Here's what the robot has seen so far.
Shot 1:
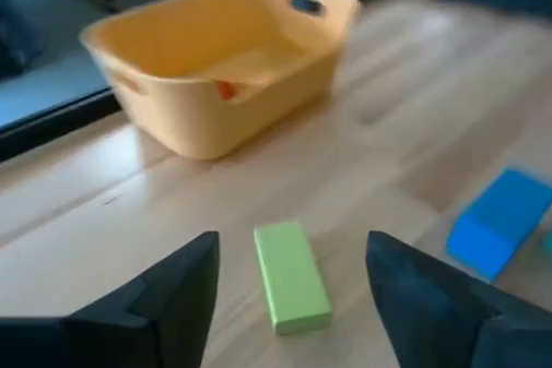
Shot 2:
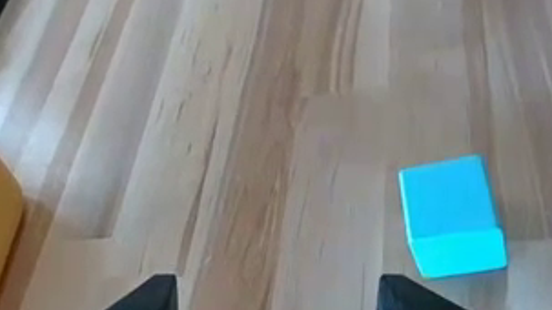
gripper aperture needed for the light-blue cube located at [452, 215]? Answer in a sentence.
The real width of the light-blue cube located at [452, 215] is roughly 2.9 centimetres.
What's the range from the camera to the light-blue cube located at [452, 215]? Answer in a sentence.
The light-blue cube located at [452, 215] has a depth from the camera of 19.4 centimetres.
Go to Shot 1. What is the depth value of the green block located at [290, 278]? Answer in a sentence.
Seen from the camera, the green block located at [290, 278] lies at a depth of 19.0 centimetres.
